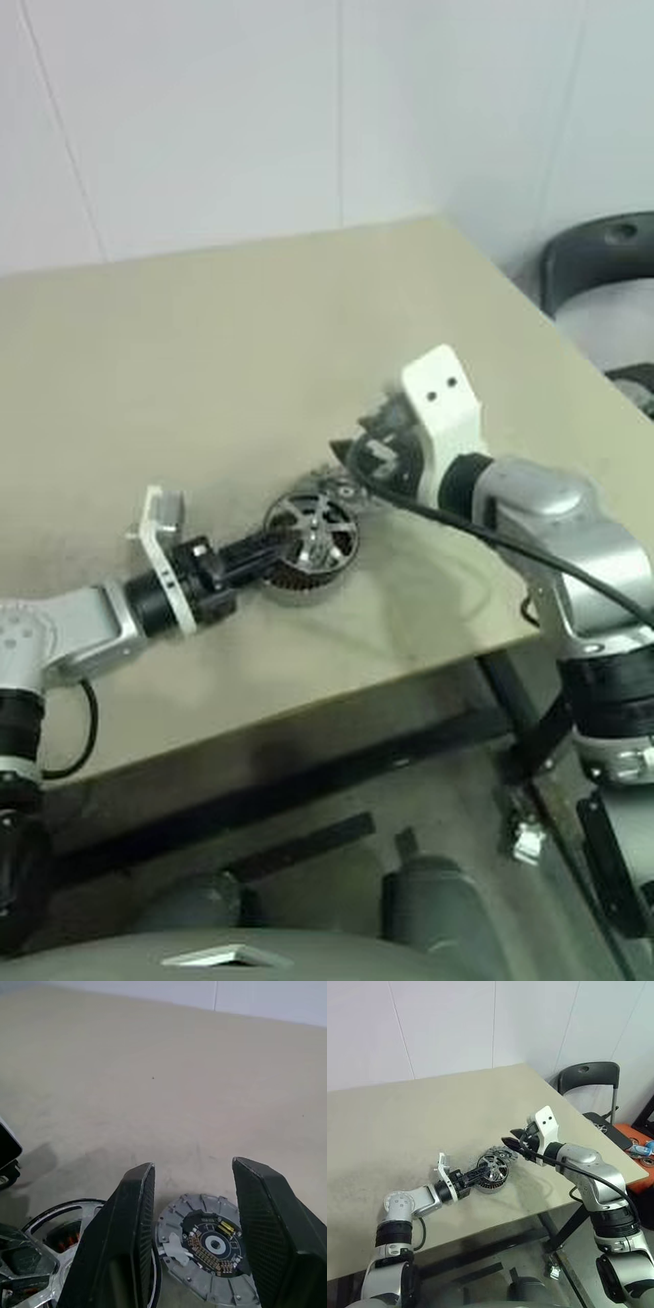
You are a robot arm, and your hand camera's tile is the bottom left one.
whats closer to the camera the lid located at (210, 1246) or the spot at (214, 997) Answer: I'd say the lid located at (210, 1246).
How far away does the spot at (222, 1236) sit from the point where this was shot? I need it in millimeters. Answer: Depth: 197 millimeters.
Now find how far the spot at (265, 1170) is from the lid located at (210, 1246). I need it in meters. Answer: Around 0.127 meters.
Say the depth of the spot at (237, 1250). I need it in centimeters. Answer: The spot at (237, 1250) sits about 18.9 centimeters away.
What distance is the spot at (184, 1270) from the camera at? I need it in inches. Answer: It's roughly 6.6 inches from the lens.
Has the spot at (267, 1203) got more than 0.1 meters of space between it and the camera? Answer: No
